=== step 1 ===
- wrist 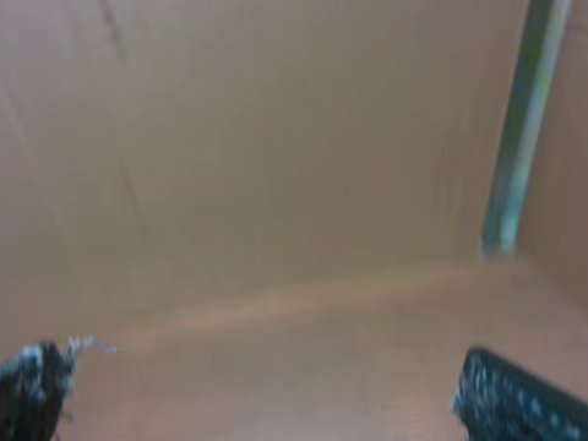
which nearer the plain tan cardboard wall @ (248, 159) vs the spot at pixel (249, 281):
The plain tan cardboard wall @ (248, 159).
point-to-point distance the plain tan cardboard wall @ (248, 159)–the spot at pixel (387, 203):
28.4 cm.
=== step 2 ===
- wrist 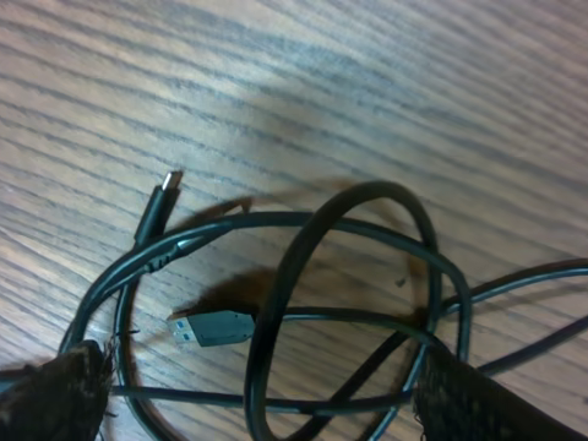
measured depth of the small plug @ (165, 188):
15.2 cm.
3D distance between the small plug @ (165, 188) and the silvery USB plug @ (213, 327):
5.8 cm.
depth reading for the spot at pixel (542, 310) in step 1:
73.7 cm.
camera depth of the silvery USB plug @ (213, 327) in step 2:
15.5 cm.
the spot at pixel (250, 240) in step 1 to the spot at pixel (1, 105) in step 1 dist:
46.4 cm.
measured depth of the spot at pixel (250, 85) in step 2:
14.6 cm.
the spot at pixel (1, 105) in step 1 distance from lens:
58.0 cm.
